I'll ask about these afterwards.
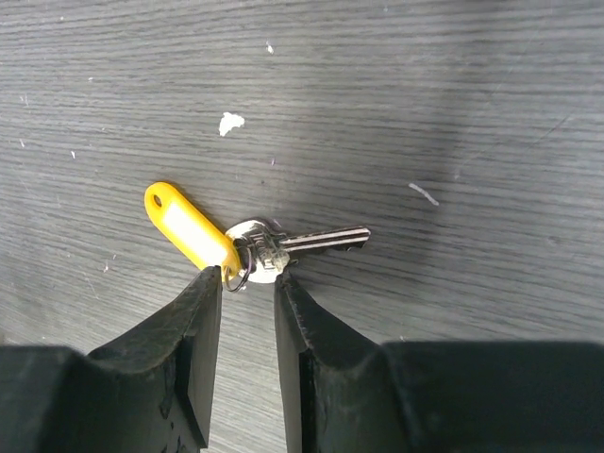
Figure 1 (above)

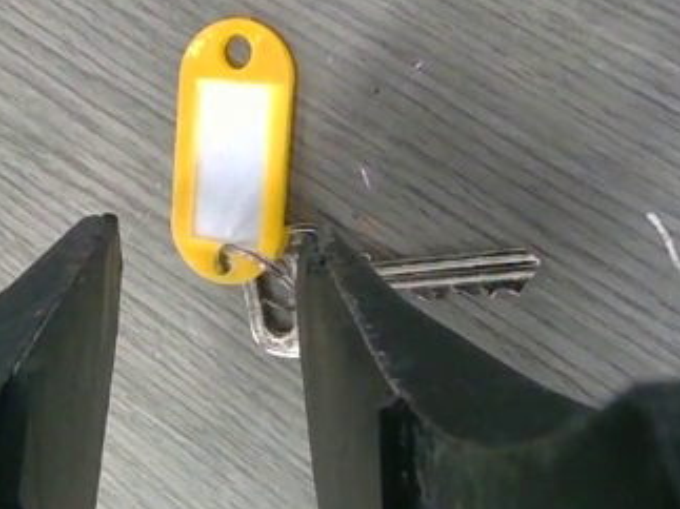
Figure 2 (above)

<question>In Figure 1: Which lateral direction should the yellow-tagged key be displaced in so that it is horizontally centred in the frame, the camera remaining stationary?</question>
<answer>right</answer>
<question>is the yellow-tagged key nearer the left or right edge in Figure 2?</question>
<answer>left</answer>
